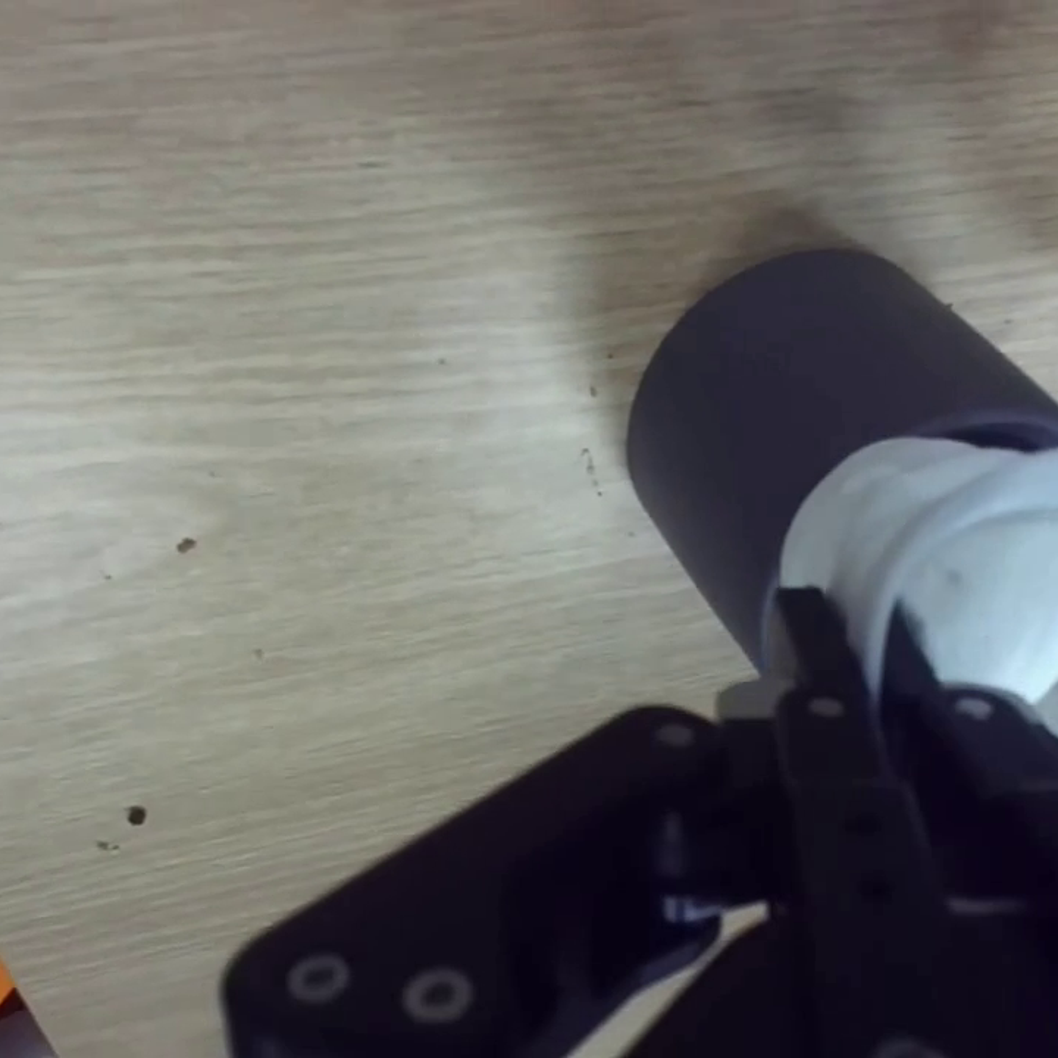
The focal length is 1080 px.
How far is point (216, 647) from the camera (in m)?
0.281
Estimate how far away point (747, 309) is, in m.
0.255
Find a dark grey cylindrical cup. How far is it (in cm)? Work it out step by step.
Position in the image: (816, 362)
Opposite edges: (661, 534), (965, 322)
Size in the image = √((965 − 661)² + (534 − 322)²) = 371 px
Real size ≈ 8.6 cm
Depth = focal length × real size ÷ size in the image = 1080 × 8.6 ÷ 371 = 25.0 cm
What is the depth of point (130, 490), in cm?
25.0
